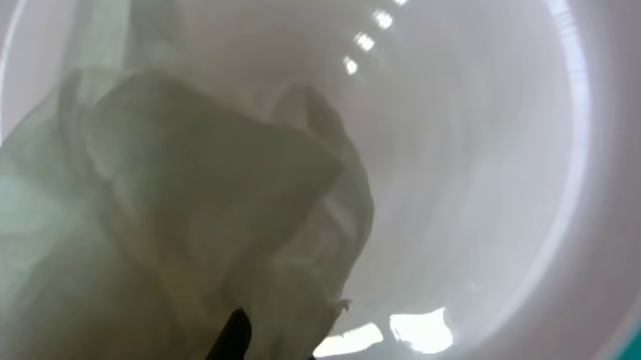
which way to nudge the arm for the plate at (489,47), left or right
right
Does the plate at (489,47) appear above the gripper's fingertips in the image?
yes
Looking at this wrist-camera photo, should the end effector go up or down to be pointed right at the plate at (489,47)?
up
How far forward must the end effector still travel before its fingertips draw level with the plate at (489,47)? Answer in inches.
1.5
